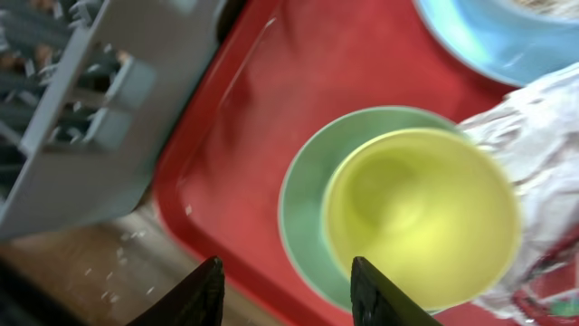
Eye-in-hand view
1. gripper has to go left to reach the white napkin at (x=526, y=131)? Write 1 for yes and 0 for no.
0
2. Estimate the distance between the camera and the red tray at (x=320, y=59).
About 8.3 inches
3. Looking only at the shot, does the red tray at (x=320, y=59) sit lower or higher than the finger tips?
Higher
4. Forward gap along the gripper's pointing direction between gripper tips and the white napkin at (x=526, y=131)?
About 3.5 inches
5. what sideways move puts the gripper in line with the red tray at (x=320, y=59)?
Right: 0.9 inches
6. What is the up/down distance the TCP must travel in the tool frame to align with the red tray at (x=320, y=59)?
Up: 2.0 inches
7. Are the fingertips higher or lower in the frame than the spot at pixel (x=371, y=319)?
Higher
